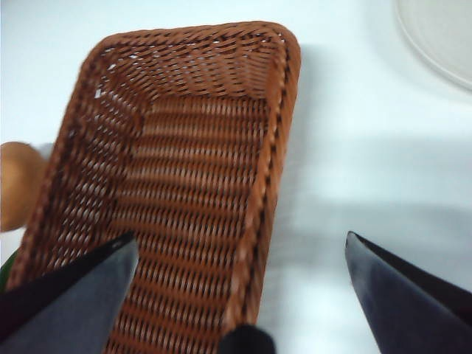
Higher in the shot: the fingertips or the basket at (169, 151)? the basket at (169, 151)
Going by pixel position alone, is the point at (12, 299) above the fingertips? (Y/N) N
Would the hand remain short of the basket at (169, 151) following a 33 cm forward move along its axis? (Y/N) N
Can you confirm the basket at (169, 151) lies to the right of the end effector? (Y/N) N
